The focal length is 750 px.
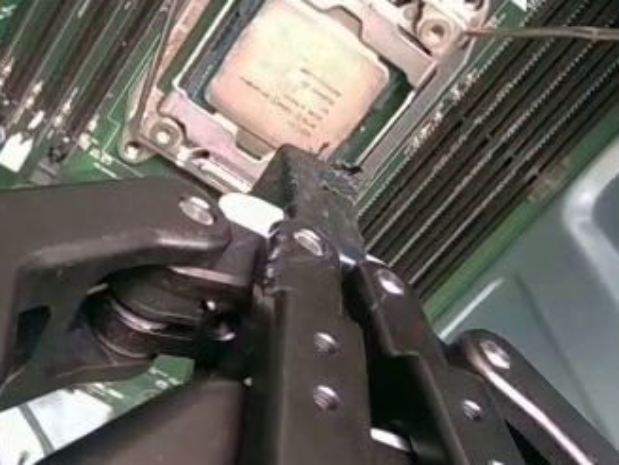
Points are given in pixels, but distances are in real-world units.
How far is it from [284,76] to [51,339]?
13.3 centimetres

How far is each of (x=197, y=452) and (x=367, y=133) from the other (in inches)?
6.48

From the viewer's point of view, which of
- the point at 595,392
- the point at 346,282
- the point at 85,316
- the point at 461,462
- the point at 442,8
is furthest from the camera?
the point at 442,8

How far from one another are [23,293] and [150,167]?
0.154 m

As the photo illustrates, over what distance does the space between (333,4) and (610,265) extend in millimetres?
105

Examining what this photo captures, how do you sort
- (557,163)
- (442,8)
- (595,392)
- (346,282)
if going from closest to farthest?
(346,282), (595,392), (442,8), (557,163)

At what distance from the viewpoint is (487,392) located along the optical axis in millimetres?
105

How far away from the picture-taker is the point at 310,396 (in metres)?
0.084

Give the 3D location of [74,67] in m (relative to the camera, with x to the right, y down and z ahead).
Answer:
(-0.069, -0.048, 0.214)

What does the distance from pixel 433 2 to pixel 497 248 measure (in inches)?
3.36

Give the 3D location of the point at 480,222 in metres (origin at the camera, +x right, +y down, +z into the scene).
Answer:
(0.054, -0.003, 0.244)

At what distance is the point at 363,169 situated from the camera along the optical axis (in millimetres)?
236

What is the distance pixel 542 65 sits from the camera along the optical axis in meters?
0.221

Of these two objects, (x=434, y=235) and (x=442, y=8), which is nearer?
(x=442, y=8)

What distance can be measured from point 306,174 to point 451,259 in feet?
0.346

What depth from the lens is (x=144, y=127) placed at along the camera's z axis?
0.222m

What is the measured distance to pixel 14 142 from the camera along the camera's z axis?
21.0 cm

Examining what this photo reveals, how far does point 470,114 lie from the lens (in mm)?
227

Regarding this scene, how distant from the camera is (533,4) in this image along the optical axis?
216 mm

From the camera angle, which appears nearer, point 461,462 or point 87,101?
point 461,462

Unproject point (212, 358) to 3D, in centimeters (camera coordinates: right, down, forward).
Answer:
(-1.5, 1.9, 11.4)

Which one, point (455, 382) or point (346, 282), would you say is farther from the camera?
point (346, 282)

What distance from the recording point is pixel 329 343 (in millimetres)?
97
